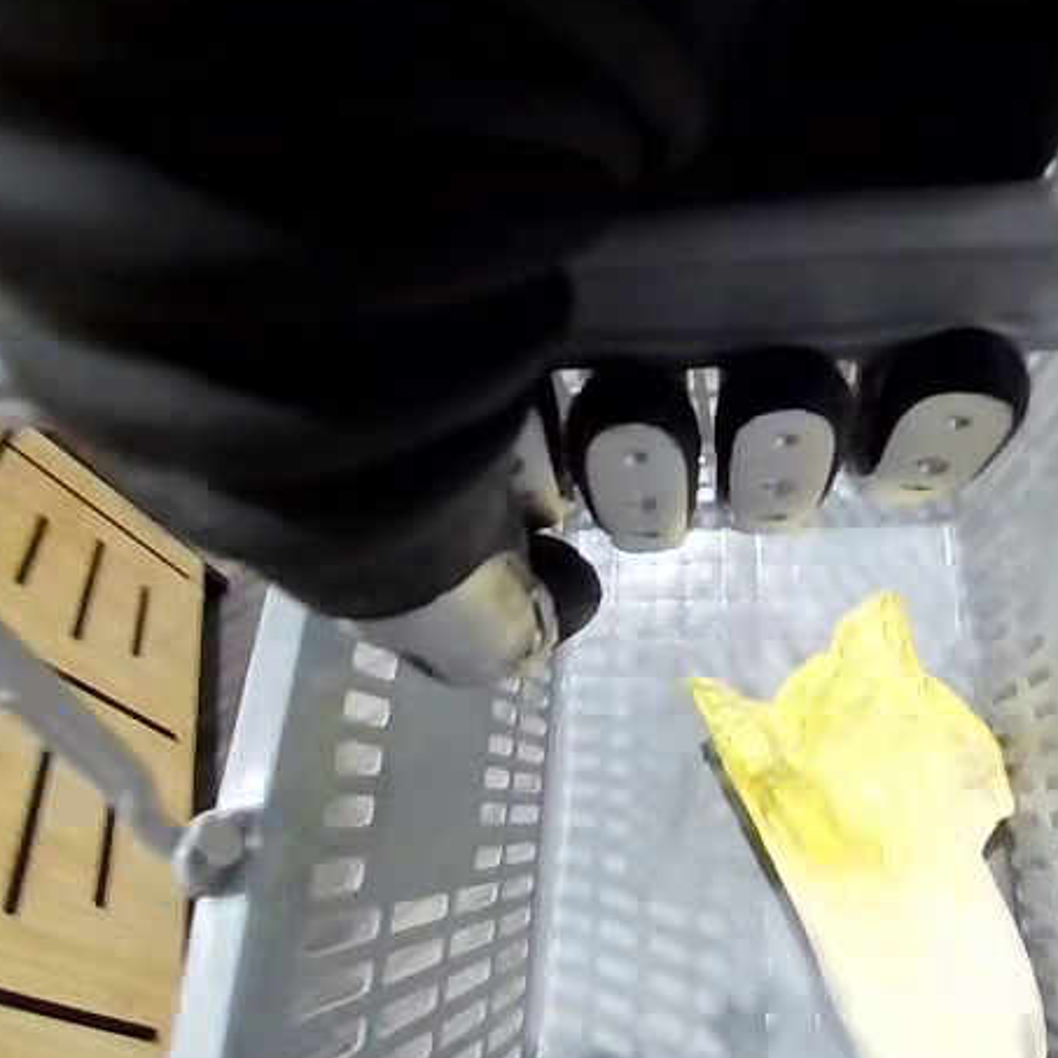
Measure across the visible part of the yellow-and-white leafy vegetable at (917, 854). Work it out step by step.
True size ~ 10.0 cm
Endpoints: (795, 914), (1011, 809)
Size in the image = sqrt((1011 - 795)**2 + (914 - 809)**2) = 240 px
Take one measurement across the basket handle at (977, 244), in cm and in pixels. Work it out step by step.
True size ~ 1.4 cm
Endpoints: (975, 190), (980, 323)
Size in the image = sqrt((980 - 975)**2 + (323 - 190)**2) = 133 px
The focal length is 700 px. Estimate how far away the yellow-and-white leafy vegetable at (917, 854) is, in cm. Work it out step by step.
Distance = focal length * true size / size in the image = 700 * 10.0 / 240 = 29.2 cm
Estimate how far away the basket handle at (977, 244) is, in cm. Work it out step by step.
Distance = focal length * true size / size in the image = 700 * 1.4 / 133 = 7.4 cm
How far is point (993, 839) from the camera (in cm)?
30.1
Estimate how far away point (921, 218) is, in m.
0.068
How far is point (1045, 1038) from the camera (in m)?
0.267
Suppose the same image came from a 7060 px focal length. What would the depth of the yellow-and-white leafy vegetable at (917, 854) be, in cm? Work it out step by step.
Distance = focal length * true size / size in the image = 7060 * 10.0 / 240 = 294.2 cm
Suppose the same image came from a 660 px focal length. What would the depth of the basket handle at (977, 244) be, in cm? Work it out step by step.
Distance = focal length * true size / size in the image = 660 * 1.4 / 133 = 6.9 cm
